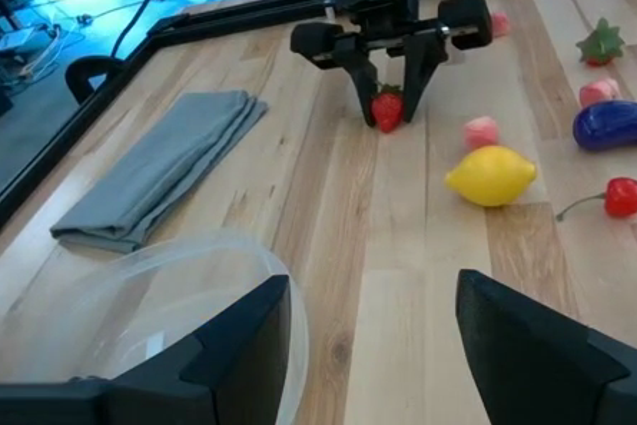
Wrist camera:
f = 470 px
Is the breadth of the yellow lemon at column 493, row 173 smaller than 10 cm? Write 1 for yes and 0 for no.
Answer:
1
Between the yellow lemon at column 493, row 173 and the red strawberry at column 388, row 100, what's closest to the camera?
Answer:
yellow lemon
